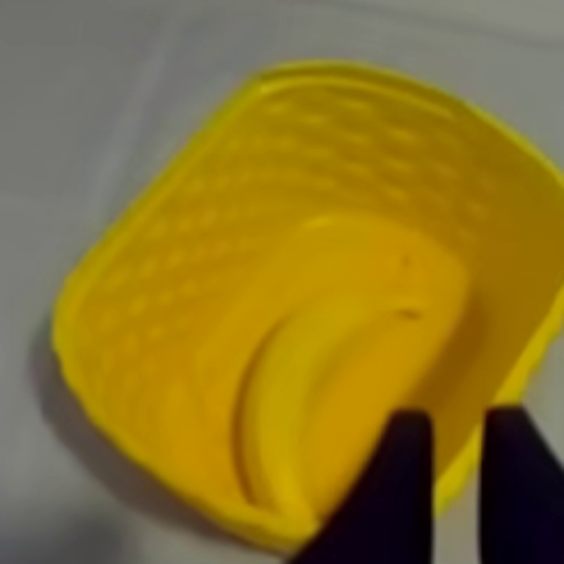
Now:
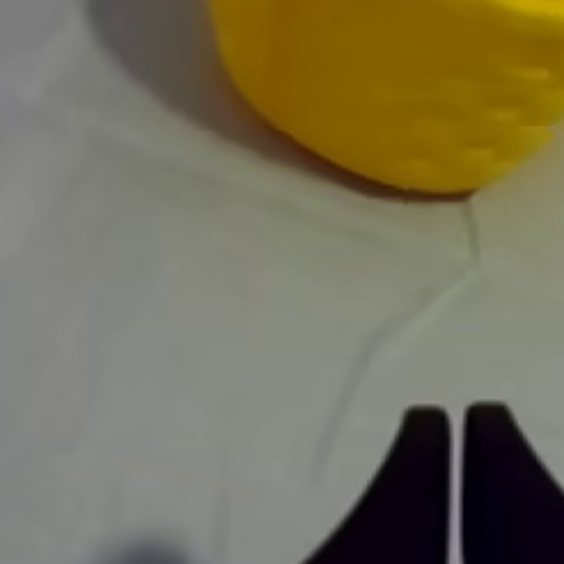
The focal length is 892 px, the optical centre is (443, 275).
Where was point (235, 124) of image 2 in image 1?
[174, 503]
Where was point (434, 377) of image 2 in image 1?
out of view
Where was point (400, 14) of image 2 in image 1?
[260, 526]
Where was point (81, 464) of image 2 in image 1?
out of view
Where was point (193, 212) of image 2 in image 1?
out of view
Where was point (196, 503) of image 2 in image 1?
out of view
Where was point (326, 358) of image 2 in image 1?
out of view
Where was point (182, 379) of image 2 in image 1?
out of view
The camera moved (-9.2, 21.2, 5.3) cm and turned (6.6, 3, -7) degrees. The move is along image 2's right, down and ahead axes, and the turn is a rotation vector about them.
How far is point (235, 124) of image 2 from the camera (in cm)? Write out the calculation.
Match in image 1: (174, 503)
Lens distortion: too large to triangulate
Depth by eye ≈ 36.2 cm
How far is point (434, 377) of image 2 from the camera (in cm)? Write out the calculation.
Match in image 1: out of view, so can't triangulate
Depth by eye ≈ 31.6 cm
